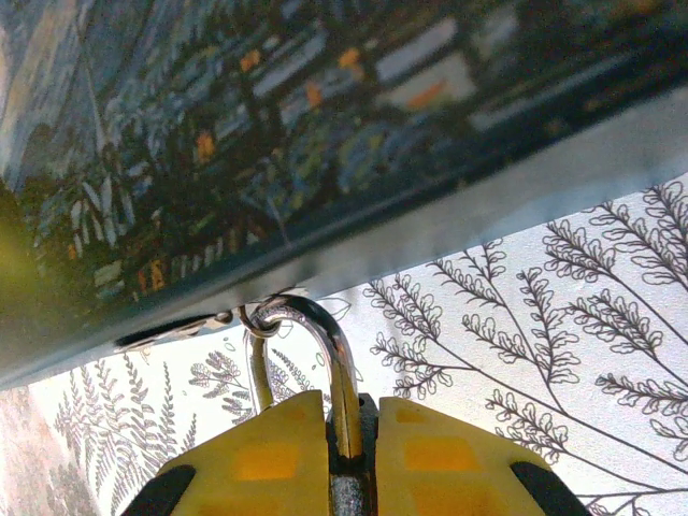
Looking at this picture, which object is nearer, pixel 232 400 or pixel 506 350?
pixel 506 350

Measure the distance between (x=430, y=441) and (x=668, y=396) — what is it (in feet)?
0.17

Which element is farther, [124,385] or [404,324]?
[124,385]

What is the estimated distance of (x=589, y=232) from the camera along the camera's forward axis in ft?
0.29

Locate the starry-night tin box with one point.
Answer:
(323,129)

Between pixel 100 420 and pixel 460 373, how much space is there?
8.35 inches

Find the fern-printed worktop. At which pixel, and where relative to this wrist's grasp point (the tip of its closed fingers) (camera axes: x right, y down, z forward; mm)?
(559,301), offset (46, -26, -1)

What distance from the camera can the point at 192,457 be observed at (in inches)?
2.62

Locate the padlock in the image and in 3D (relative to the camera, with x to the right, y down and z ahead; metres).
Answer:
(335,371), at (-0.002, 0.023, 0.084)

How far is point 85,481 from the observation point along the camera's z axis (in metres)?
0.24

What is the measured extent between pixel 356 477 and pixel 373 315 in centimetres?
5.2

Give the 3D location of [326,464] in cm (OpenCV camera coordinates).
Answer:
(-0.3, 3.3, 6.7)

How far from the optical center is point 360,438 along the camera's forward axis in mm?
79

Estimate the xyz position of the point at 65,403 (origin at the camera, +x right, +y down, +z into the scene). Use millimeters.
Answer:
(-173, 90, 255)

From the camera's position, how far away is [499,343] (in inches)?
3.97

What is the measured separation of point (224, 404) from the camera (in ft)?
0.54

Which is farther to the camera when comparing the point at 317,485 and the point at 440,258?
the point at 440,258

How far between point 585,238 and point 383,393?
0.220 feet

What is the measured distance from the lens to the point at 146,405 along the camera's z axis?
198mm

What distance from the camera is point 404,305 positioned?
0.12 metres
